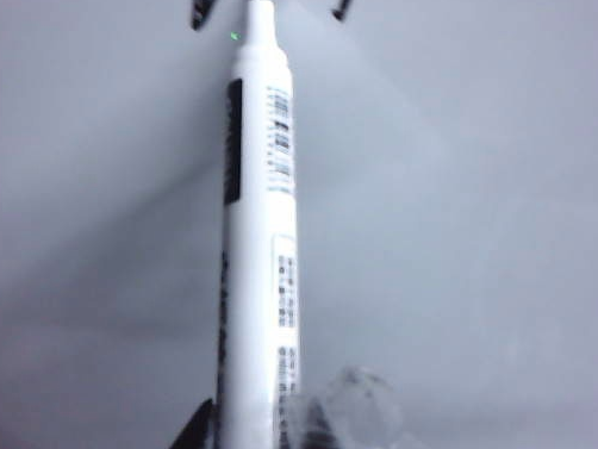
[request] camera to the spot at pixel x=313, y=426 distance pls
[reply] 8.9 cm.
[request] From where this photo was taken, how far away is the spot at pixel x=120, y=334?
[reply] 21.9 cm.
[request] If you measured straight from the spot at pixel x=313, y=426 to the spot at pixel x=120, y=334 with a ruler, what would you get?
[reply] 14.9 cm.
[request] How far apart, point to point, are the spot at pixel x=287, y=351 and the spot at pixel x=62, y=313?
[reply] 15.8 cm.
